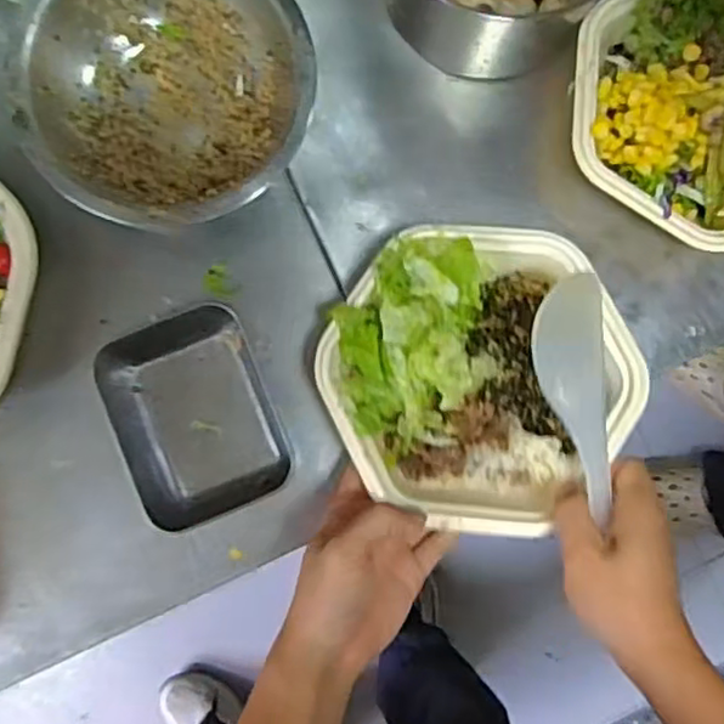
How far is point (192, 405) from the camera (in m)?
0.52
